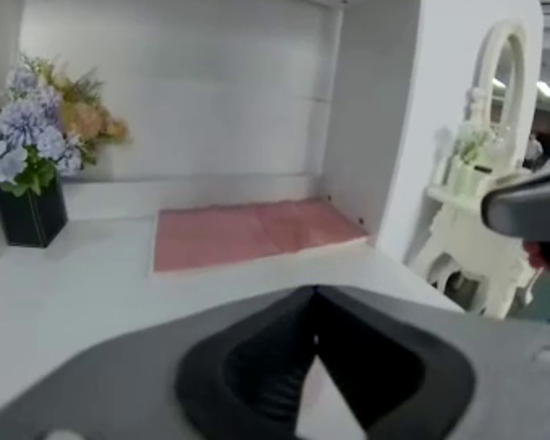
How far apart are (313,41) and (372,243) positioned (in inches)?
18.32

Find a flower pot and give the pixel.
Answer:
[31, 156]

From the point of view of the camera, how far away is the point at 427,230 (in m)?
1.007

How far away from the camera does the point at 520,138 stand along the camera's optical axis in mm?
1087

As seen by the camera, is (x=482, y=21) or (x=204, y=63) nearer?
(x=204, y=63)

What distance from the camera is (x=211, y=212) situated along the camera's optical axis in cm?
51.2

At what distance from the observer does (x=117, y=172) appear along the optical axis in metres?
0.448

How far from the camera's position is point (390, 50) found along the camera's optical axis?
13.24 inches

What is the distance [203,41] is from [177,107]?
0.140 metres

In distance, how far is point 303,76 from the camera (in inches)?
19.04

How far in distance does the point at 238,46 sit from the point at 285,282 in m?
0.449

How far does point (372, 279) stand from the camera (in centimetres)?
38.7

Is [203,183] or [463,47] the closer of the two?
[203,183]

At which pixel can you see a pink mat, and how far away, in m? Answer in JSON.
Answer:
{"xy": [251, 235], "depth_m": 0.454}

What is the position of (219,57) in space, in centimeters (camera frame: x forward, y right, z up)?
(40.8, -11.8, 31.3)

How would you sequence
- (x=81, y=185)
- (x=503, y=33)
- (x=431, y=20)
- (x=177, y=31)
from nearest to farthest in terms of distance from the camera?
(x=177, y=31), (x=81, y=185), (x=431, y=20), (x=503, y=33)

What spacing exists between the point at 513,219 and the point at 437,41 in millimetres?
820

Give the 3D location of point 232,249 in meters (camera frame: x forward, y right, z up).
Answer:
(0.412, -0.071, -0.050)

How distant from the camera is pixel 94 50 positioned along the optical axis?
0.325 meters
